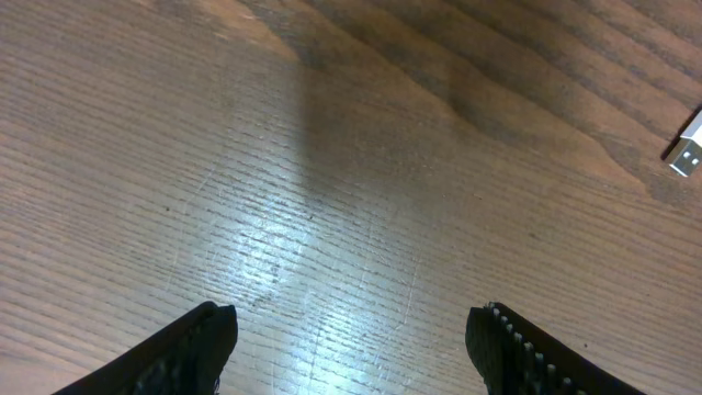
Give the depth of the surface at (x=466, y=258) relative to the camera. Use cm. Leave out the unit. 16.5
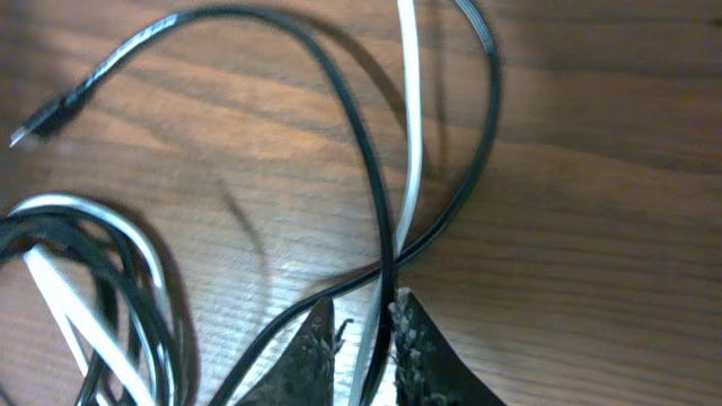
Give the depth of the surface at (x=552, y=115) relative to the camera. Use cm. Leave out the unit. 12.3
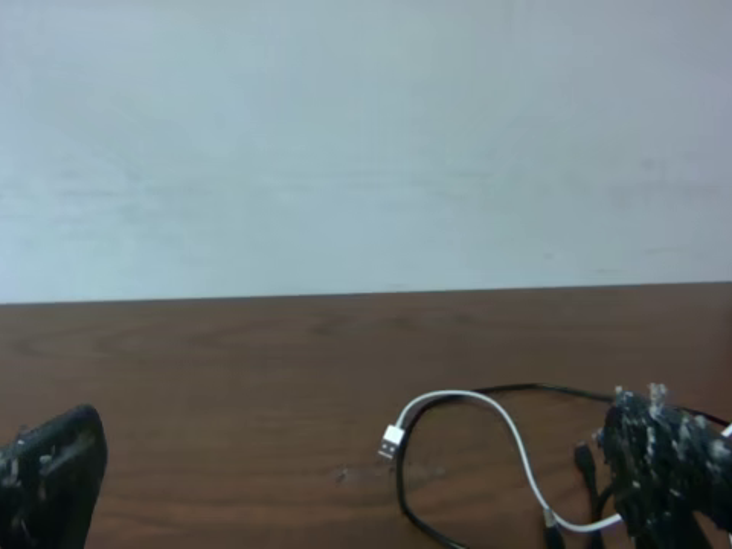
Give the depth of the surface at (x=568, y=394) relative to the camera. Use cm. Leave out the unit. 45.5
